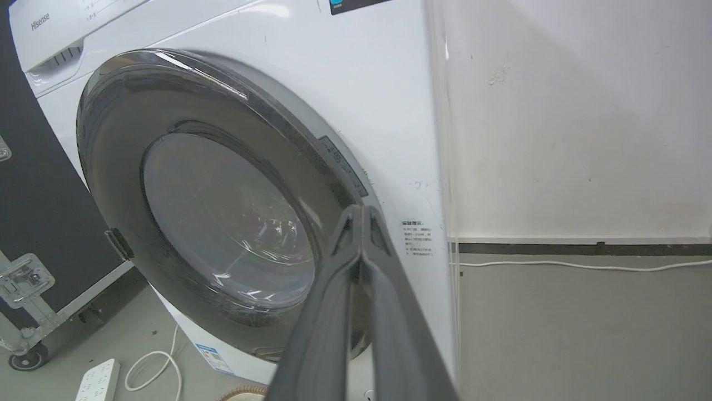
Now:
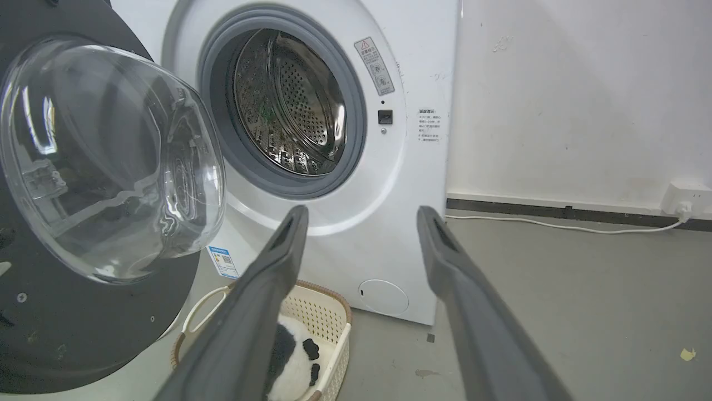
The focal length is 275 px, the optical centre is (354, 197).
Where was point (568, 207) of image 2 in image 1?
[600, 243]
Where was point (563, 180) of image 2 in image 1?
[590, 214]
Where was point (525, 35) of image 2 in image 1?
[524, 64]
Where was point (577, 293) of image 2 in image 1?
[628, 362]
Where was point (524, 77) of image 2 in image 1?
[529, 109]
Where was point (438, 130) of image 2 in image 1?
[429, 244]
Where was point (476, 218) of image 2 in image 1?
[495, 263]
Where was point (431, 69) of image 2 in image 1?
[409, 176]
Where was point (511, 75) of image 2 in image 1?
[513, 108]
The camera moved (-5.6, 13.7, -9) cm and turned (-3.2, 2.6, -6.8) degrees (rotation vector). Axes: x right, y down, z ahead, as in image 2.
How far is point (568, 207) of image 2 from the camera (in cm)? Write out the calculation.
In image 1: (600, 243)
Lens distortion: too large to triangulate
Estimated depth ≈ 90.2 cm
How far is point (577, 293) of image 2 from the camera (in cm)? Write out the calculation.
In image 1: (628, 362)
Lens distortion: too large to triangulate
Estimated depth ≈ 67.1 cm
